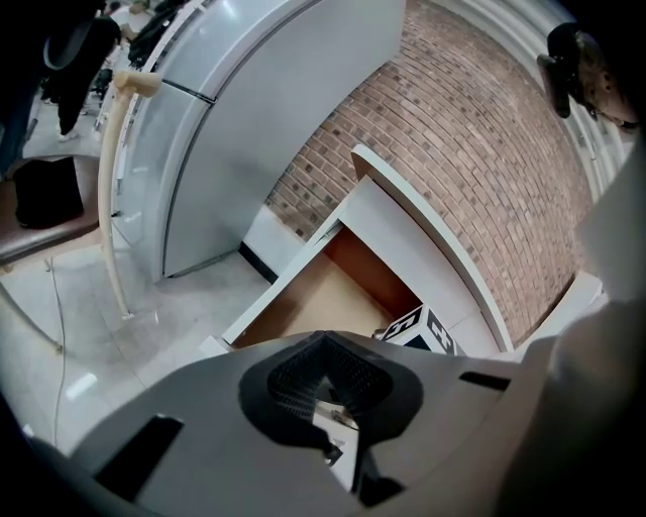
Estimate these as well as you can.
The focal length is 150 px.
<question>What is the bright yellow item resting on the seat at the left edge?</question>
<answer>The item resting on that seat is black, not bright yellow.</answer>
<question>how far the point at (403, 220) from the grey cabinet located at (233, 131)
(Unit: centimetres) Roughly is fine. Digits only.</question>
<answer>49</answer>
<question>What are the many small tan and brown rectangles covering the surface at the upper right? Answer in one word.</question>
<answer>Bricks</answer>
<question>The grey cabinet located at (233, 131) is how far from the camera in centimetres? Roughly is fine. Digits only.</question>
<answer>32</answer>
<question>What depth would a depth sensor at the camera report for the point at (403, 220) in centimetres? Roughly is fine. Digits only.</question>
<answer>21</answer>
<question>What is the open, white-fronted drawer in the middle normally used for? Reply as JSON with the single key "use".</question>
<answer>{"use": "storing things"}</answer>
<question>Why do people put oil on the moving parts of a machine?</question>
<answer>Oil reduces friction, so the parts move smoothly and wear out more slowly.</answer>
